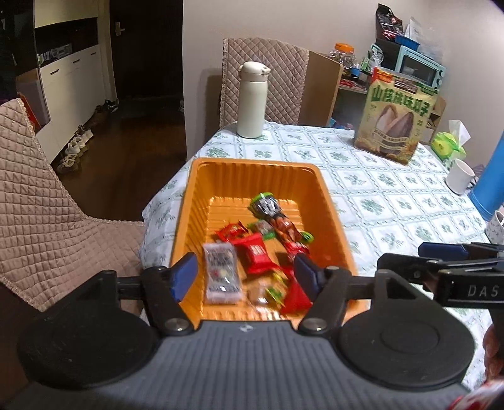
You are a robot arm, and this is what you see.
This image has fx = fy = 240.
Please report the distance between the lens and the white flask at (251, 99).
The distance from the camera to the white flask at (251, 99) is 0.505 m.
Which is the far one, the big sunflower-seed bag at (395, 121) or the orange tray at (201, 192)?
Of the two, the big sunflower-seed bag at (395, 121) and the orange tray at (201, 192), the farther is the big sunflower-seed bag.
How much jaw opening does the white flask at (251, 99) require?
The real-world width of the white flask at (251, 99) is close to 0.065 m.
